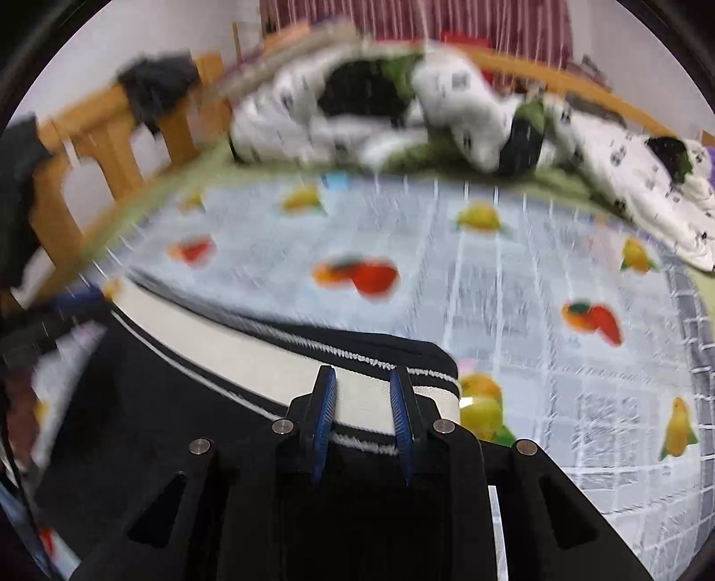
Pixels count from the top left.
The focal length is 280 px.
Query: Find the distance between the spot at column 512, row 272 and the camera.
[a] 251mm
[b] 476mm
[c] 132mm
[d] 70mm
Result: a
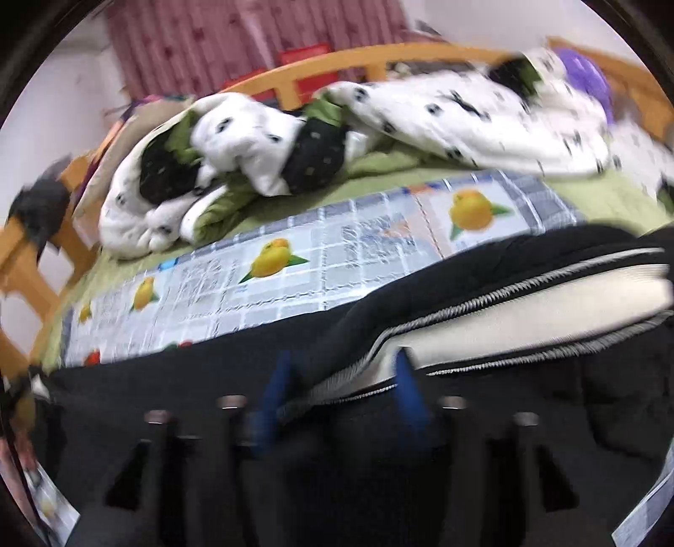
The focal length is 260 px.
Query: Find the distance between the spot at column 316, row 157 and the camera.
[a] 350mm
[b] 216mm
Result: a
